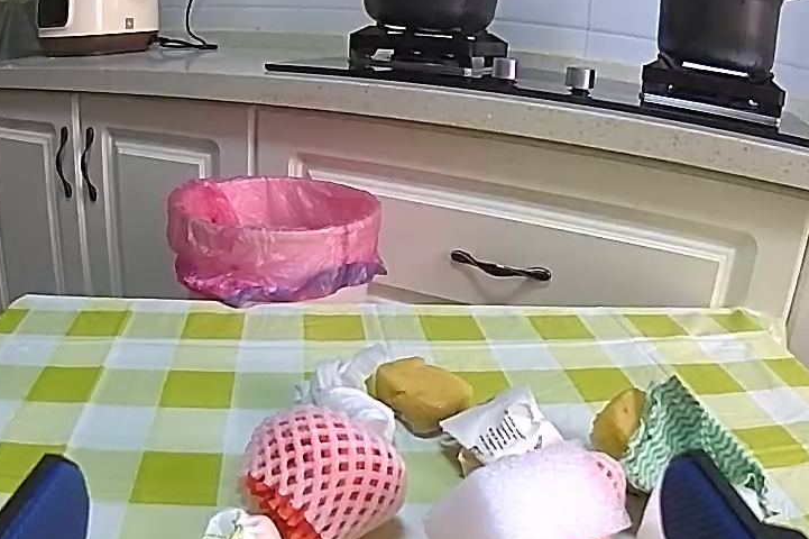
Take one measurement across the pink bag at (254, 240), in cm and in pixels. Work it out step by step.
True size ≈ 22.8 cm
Opposite edges: (169, 246), (377, 233)
Size in pixels = √((377 - 169)² + (246 - 233)²) = 208 px
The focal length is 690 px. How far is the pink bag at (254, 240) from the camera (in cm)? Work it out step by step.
Depth = focal length × true size / size in pixels = 690 × 22.8 / 208 = 75.6 cm
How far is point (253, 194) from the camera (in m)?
0.890
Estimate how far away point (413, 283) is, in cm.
92.6
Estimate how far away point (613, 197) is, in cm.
77.3
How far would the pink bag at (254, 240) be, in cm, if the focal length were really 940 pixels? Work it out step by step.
Depth = focal length × true size / size in pixels = 940 × 22.8 / 208 = 103.0 cm
